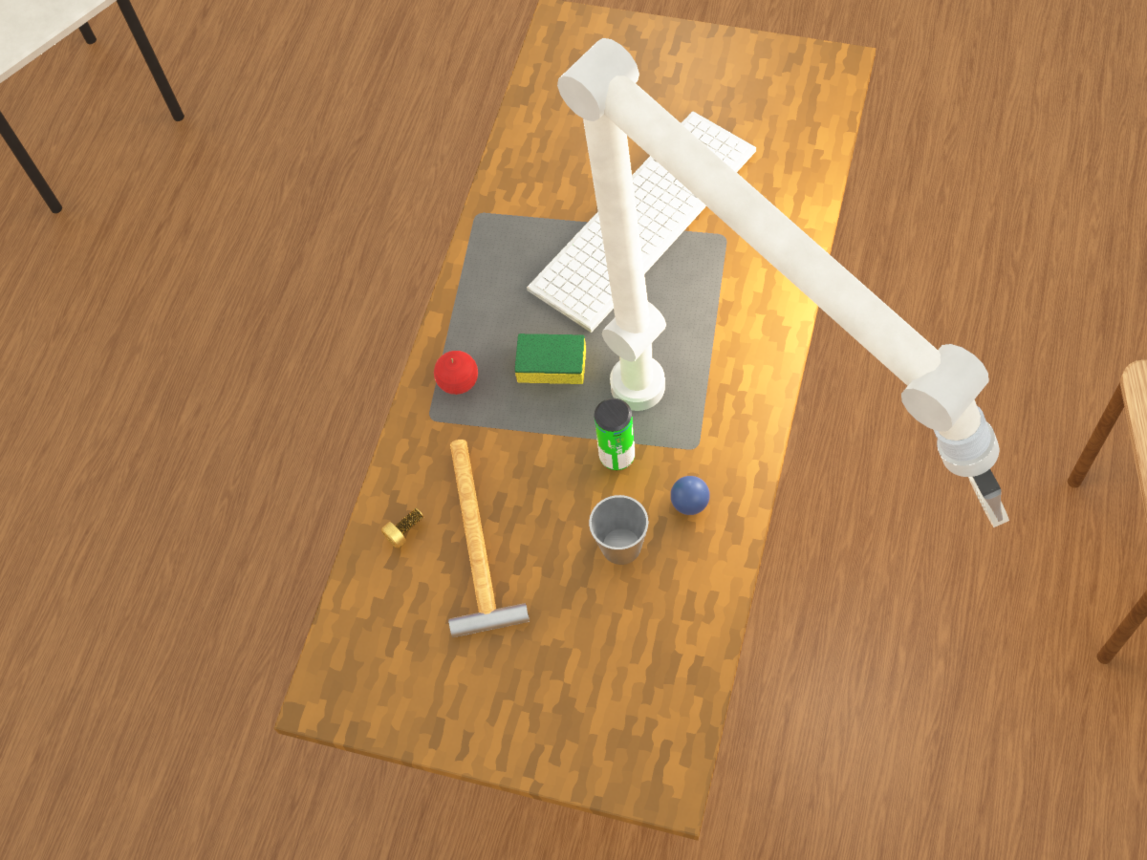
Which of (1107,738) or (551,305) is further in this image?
(1107,738)

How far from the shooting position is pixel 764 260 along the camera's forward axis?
90.50 inches

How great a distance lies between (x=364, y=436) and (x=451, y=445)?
1.06 m

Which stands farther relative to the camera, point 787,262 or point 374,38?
point 374,38

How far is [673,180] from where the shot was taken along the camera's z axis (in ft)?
7.75

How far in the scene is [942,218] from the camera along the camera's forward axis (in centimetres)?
334.6

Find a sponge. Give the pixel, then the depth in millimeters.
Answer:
[551,358], 2200 millimeters

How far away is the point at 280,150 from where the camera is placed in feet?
11.73

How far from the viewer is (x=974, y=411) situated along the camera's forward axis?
5.045 ft

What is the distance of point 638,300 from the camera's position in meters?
1.96

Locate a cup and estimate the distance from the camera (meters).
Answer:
(619, 527), 2.099 meters

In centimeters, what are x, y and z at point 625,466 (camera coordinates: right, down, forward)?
(7.7, 5.4, 213.9)

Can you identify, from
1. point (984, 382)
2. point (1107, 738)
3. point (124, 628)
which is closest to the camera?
point (984, 382)

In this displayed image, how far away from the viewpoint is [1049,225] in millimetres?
3316

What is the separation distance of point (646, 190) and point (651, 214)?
0.158ft

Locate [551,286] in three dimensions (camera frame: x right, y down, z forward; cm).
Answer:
(-3.5, -22.6, 228.5)

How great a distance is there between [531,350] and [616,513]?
1.002 feet

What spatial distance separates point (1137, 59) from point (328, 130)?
1979 millimetres

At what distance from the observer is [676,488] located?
6.804 ft
